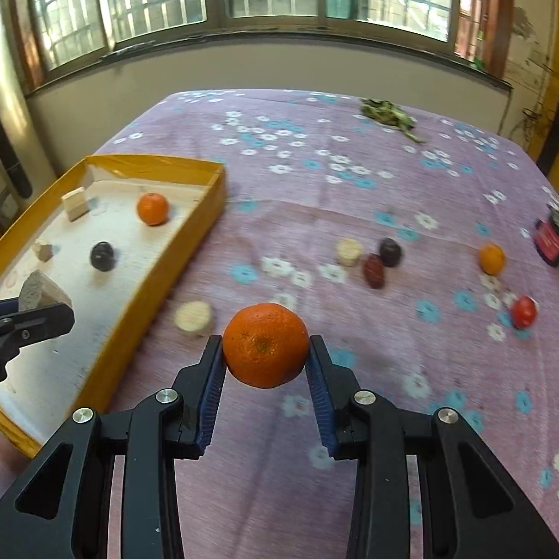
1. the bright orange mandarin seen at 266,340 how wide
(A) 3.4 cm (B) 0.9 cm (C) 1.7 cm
(A)
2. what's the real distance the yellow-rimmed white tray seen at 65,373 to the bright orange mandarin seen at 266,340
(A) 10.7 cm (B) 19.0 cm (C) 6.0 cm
(B)
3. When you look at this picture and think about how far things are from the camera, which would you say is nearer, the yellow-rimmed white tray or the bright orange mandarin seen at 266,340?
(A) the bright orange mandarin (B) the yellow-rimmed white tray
(A)
